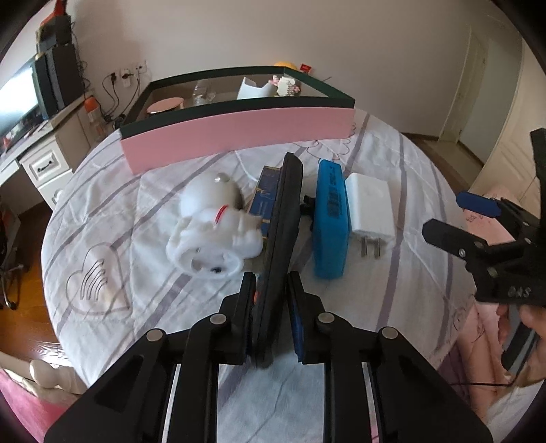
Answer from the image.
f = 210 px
- How much distance lies between the spot at pixel column 424, row 87 and the spot at pixel column 367, row 285, point to point? Measure in centimetres. Round it. Digits only.
= 264
- how far away is the spot at pixel column 396, row 161 from the spot at pixel column 348, row 149
Measure in centimetres. Round it. Digits only.
= 7
- Work out how far the spot at pixel column 424, row 87 is from the camera's viewpoint. Measure in centimetres. Round it. Digits only.
= 146
- Distance of the spot at pixel column 348, row 149 from the lens? Measure in centimetres. Round it. Digits only.
= 24
- the spot at pixel column 429, row 134 or the spot at pixel column 367, row 285 nearer to camera
= spot at pixel column 367, row 285
- does the spot at pixel column 420, row 363 sit closer to the lens than the spot at pixel column 396, row 161 does
Yes or no?
= yes
- How far does the camera sit from the spot at pixel column 359, row 83? Measure in centimetres. Round it. Digits only.
= 133
